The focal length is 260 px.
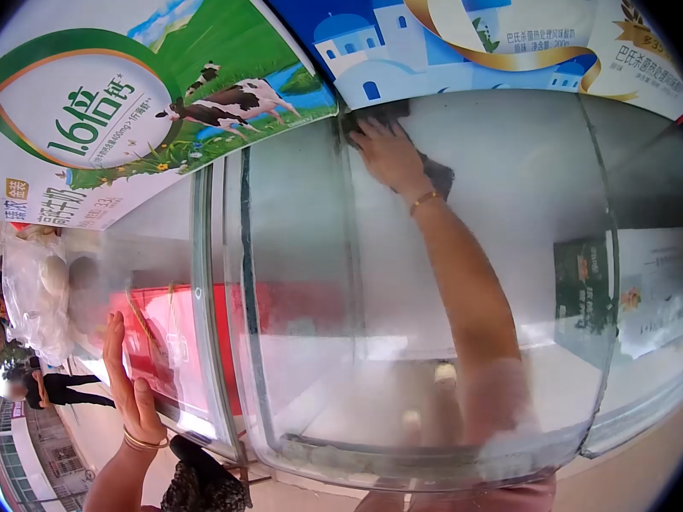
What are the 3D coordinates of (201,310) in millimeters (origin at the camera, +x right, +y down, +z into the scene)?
(-98, 37, 164)

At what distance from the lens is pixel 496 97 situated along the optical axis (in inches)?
14.45

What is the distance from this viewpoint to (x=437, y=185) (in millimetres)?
395

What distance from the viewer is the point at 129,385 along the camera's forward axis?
0.169 metres

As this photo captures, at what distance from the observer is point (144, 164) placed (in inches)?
5.32

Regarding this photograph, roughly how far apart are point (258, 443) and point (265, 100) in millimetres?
224

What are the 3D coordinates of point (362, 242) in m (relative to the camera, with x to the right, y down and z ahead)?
(0.035, -0.023, 0.434)

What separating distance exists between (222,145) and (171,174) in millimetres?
58

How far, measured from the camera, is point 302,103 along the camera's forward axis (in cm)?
11.9

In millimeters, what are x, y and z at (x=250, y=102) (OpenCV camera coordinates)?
(-44, -77, 109)

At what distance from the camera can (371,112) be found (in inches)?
17.19

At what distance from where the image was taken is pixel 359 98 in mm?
127

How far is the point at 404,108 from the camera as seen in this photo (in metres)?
0.416

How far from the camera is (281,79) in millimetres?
97
